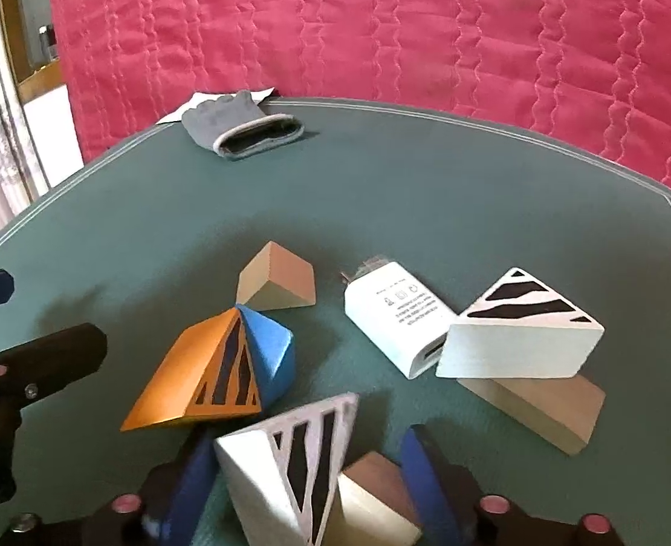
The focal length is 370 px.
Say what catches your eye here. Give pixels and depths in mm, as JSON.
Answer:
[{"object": "white black-striped triangular wedge", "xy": [290, 477], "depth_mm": 85}, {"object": "plain wooden block", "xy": [372, 519], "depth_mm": 89}]

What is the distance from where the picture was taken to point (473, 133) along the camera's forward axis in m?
0.362

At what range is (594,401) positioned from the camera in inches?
4.49

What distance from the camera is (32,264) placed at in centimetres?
22.8

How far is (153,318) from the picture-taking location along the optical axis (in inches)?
6.86

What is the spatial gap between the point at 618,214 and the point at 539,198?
8.3 centimetres

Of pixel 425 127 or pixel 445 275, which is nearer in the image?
pixel 445 275

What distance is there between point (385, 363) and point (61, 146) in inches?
71.76

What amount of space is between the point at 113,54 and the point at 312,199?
0.622 m

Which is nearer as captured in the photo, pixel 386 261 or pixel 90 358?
pixel 90 358

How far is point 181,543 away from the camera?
6.2 centimetres

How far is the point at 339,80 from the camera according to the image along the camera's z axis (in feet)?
1.497

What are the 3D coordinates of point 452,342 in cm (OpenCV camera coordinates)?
(3.8, 2.2, 11.5)

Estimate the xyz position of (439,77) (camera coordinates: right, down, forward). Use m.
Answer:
(0.130, -0.246, 0.407)

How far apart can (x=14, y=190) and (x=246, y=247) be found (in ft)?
6.780

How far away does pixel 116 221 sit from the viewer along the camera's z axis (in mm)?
258

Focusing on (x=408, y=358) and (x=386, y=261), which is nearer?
(x=408, y=358)

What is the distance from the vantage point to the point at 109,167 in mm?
359
